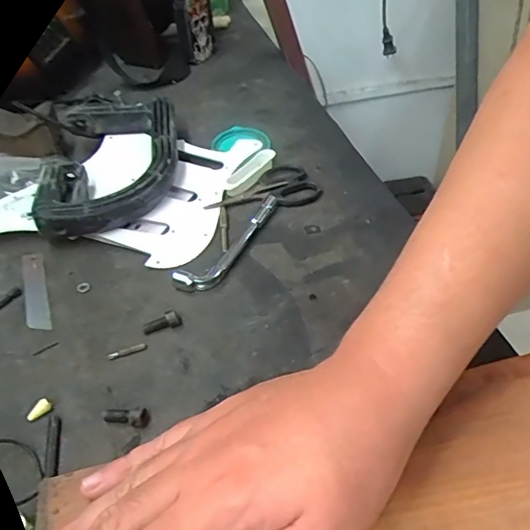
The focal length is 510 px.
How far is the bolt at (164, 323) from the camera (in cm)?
38.3
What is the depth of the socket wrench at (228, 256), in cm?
44.6
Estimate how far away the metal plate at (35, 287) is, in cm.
42.3
